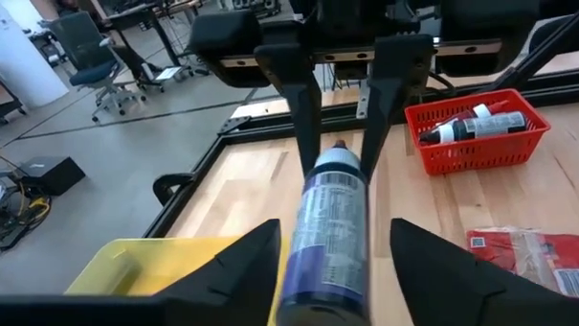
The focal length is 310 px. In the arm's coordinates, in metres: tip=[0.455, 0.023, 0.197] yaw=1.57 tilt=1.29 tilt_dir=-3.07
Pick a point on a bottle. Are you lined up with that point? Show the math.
Bottle: pixel (323, 305)
Spot straight below the gripper: (339, 236)
Gap right in the picture ≈ -0.007 m
Gap up in the picture ≈ -0.024 m
Picture right, in the arm's axes = (cos(yaw), sin(yaw)) = (cos(1.57), sin(1.57)) = (0.001, 1.000)
Picture up, in the arm's axes = (-sin(yaw), cos(yaw)) = (-1.000, 0.001)
Move = gap right × picture right + gap up × picture up = -0.007 × (0.001, 1.000) + (-0.024) × (-1.000, 0.001) = (0.024, -0.007) m
Target = tip + move = (0.455, 0.023) + (0.024, -0.007) = (0.479, 0.016) m
Distance to move = √(0.024² + (-0.007)²) = 0.025 m
Lined up (within 0.02 m)? 0.025 ≥ 0.02, so no
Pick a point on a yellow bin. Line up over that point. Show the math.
Yellow bin: pixel (137, 265)
Spot straight below the gripper: (339, 236)
Gap right in the picture ≈ -0.291 m
Gap up in the picture ≈ 0.175 m, after correcting for the viewing angle (in raw pixels, the point is below the landing spot)
Picture right, in the arm's axes = (cos(yaw), sin(yaw)) = (cos(1.57), sin(1.57)) = (0.001, 1.000)
Picture up, in the arm's axes = (-sin(yaw), cos(yaw)) = (-1.000, 0.001)
Move = gap right × picture right + gap up × picture up = -0.291 × (0.001, 1.000) + 0.175 × (-1.000, 0.001) = (-0.175, -0.291) m
Target = tip + move = (0.455, 0.023) + (-0.175, -0.291) = (0.280, -0.268) m
Distance to move = √((-0.175)² + (-0.291)²) = 0.340 m
Lined up to begin with (within 0.02 m)? 0.340 ≥ 0.02, so no
